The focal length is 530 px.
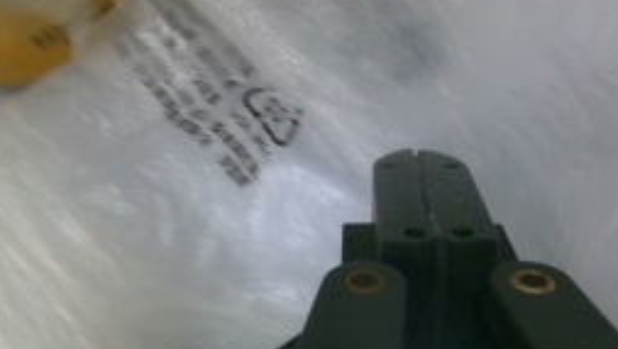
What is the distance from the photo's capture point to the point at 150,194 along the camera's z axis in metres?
0.141

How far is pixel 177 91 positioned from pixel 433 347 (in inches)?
4.16

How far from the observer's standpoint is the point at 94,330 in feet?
0.405

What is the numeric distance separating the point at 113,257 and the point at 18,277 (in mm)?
21

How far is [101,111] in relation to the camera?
15.4 centimetres

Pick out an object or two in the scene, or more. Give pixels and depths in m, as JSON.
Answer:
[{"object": "thin plastic bag", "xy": [609, 115], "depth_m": 0.143}]

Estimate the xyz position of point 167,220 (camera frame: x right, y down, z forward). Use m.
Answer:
(-0.035, 0.012, 0.138)

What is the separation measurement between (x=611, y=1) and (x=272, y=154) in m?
0.113

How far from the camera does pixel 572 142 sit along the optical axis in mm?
144

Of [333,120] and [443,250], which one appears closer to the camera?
[443,250]

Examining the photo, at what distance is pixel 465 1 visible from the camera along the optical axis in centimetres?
16.2

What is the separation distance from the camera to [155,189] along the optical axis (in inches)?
5.57

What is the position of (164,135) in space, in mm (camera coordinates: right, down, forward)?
(-38, -11, 148)

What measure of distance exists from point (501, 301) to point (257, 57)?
0.113 metres

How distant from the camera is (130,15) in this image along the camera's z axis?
6.57 inches

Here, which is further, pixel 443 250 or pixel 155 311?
pixel 155 311

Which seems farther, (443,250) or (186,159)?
(186,159)

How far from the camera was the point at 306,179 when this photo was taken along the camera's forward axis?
14.1 cm
